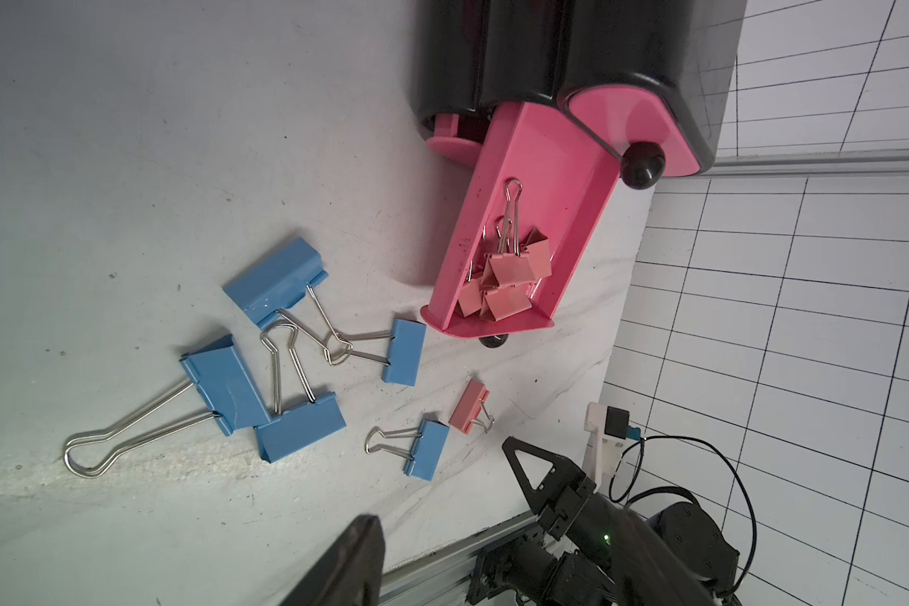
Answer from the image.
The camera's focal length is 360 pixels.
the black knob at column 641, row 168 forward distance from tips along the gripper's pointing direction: 20.4 centimetres.
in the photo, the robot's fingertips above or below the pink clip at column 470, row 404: Below.
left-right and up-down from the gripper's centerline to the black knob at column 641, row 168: Right: 10.9 centimetres / up: 6.4 centimetres.
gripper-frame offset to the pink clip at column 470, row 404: Left: 1.3 centimetres / down: 16.9 centimetres / forward: 25.6 centimetres.
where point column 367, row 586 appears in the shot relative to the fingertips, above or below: Below.
